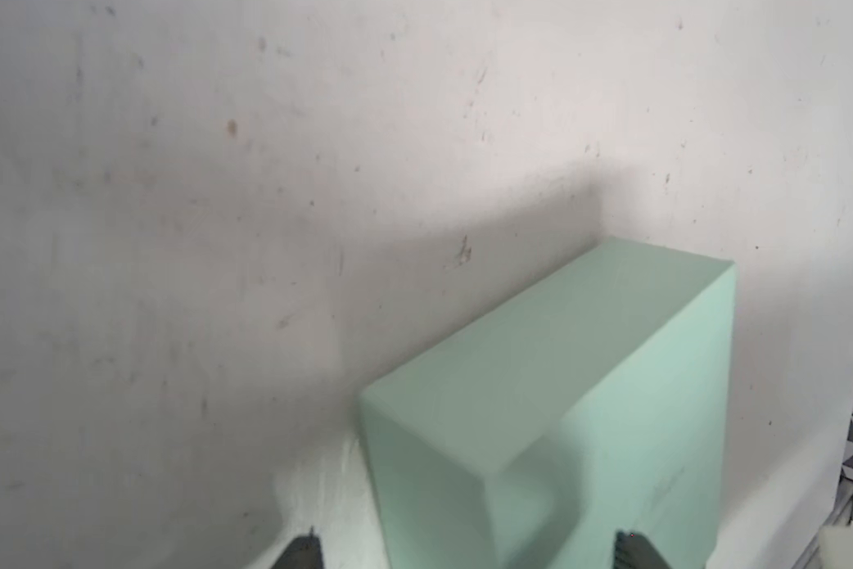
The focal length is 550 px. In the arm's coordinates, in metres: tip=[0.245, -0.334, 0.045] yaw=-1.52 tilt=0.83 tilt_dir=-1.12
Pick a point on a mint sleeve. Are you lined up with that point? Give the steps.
Mint sleeve: pixel (543, 394)
Going straight down, the gripper lands at: (427, 540)
Gap right in the image ≈ 0.016 m
Gap up in the image ≈ 0.024 m
Image right, in the arm's axes = (cos(yaw), sin(yaw)) = (cos(-1.52), sin(-1.52)) = (0.051, -0.999)
Image up, in the arm's axes = (-sin(yaw), cos(yaw)) = (0.999, 0.051)
Move = gap right × image right + gap up × image up = 0.016 × (0.051, -0.999) + 0.024 × (0.999, 0.051) = (0.025, -0.015) m
Goal = tip + move = (0.245, -0.334) + (0.025, -0.015) = (0.270, -0.349) m
Length of the move = √(0.025² + (-0.015)²) = 0.029 m
Lined up (within 0.02 m)? 0.029 ≥ 0.02, so no
